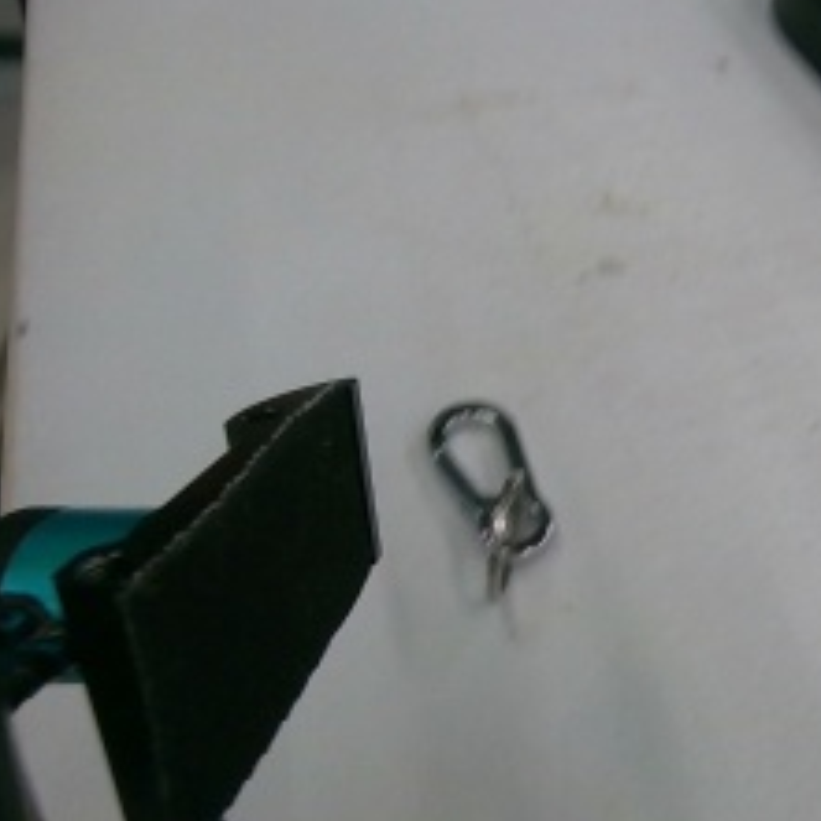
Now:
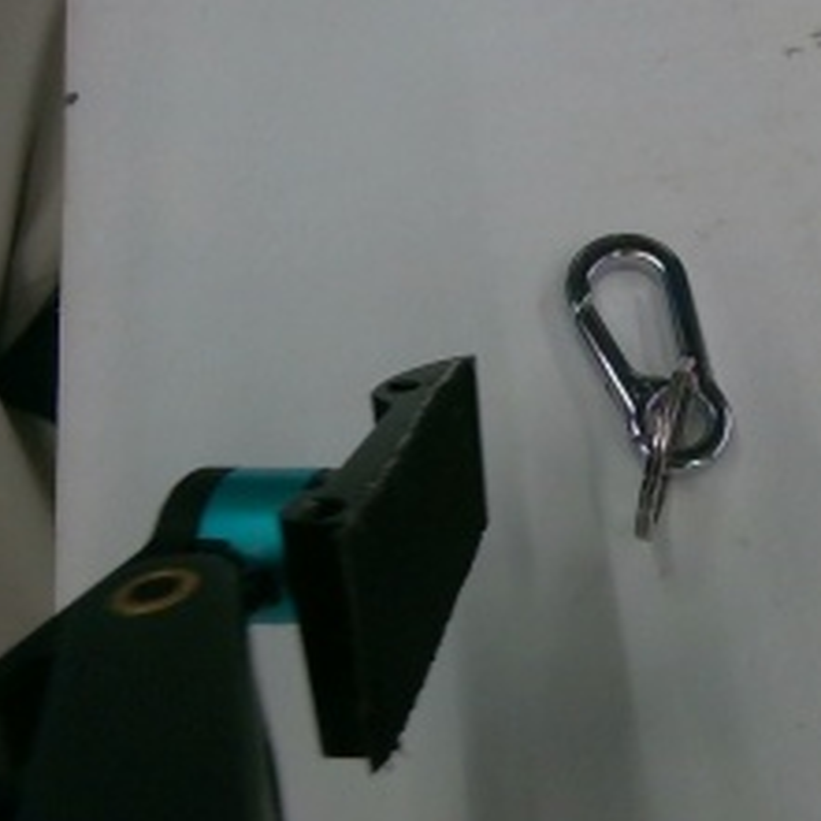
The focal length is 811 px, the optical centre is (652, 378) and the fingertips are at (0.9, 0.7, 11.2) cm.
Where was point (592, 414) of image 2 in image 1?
[450, 531]
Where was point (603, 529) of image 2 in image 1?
[460, 613]
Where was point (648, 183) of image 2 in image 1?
[483, 369]
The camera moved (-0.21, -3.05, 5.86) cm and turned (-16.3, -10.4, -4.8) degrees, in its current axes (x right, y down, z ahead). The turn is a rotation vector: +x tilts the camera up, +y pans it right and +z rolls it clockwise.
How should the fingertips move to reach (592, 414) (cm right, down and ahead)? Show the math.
In image 1: (450, 531)
Lens distortion: small
Corrected for the turn = (450, 531) rotated by (16.3, 10.4, 4.8) degrees = (601, 286)
Disparity in y = 286 - 414 = -128 px
Pixels from centre = 286 - 378 = -92 px
Depth = (focal length * move down - pixels from centre * move ahead) / disparity = (811 * (-3.05) - (-92) * 5.86) / (-128) = (-2473.55 - (-539.12)) / (-128) = -1934.43 / (-128) = 15.1 cm
Right of the camera = (x - centre x) * depth / focal length = (592 - 652) * 15.1 / 811 = -1.1 cm
Down from the camera = (y - centre y) * depth / focal length = (414 - 378) * 15.1 / 811 = 0.7 cm
From the fingertips = (right, down, depth) - fingertips = (-1.1, 0.7, 15.1) - (0.9, 0.7, 11.2) = (-2.0, 0.0, 3.9) cm
Would closing now pinch that exact spot? no
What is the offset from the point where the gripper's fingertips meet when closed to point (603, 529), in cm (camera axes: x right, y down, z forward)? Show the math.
In image 1: (460, 613)
Lens distortion: small
Corrected for the turn = (460, 613) rotated by (16.3, 10.4, 4.8) degrees = (607, 363)
Disparity in y = 363 - 529 = -166 px
Pixels from centre = 363 - 378 = -15 px
Depth = (focal length * move down - pixels from centre * move ahead) / disparity = (811 * (-3.05) - (-15) * 5.86) / (-166) = (-2473.55 - (-87.9)) / (-166) = -2385.65 / (-166) = 14.4 cm
Right of the camera = (x - centre x) * depth / focal length = (603 - 652) * 14.4 / 811 = -0.9 cm
Down from the camera = (y - centre y) * depth / focal length = (529 - 378) * 14.4 / 811 = 2.7 cm
From the fingertips = (right, down, depth) - fingertips = (-0.9, 2.7, 14.4) - (0.9, 0.7, 11.2) = (-1.8, 2.0, 3.2) cm
Would closing now pinch that exact spot? no
